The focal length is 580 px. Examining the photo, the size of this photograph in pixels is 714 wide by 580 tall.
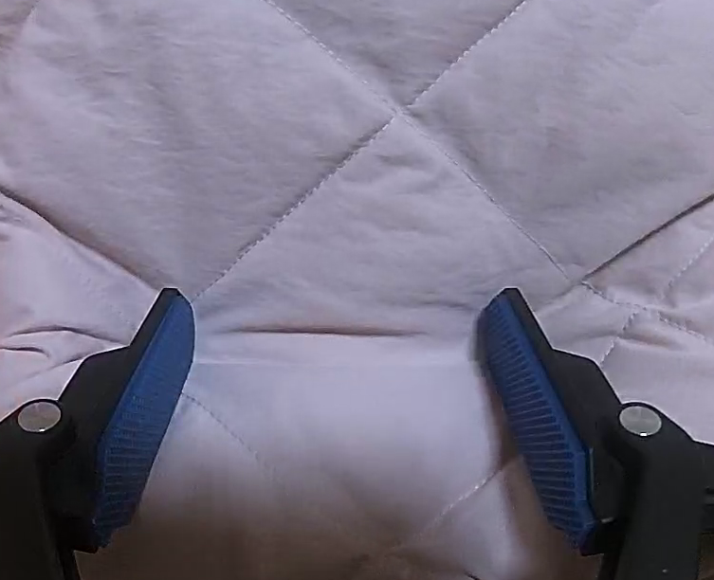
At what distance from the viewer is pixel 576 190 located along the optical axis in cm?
10.7

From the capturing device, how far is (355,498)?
0.314 ft

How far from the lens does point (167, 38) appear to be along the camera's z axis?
10.1 centimetres

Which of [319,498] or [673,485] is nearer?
[673,485]

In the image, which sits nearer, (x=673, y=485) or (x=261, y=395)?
(x=673, y=485)

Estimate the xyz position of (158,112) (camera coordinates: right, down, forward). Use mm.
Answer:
(-38, -33, 103)

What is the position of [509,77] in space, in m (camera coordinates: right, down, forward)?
(0.030, -0.040, 0.104)

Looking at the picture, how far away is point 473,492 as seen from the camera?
9.7cm

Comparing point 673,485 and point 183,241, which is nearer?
point 673,485

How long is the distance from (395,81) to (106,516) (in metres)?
0.089

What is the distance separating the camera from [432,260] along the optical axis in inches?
4.21

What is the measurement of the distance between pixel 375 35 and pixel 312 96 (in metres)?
0.017

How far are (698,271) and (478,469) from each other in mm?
60

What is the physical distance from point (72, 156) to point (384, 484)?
0.084 meters

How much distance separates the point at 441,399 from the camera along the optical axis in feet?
0.339

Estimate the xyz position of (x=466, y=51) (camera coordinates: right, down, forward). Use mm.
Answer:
(21, -45, 103)

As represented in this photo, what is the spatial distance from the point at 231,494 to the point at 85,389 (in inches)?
1.19

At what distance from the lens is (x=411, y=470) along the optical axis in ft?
0.320

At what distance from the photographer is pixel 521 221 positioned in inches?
4.27

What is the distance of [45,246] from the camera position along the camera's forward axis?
10.5 cm

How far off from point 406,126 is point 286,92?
0.076 feet
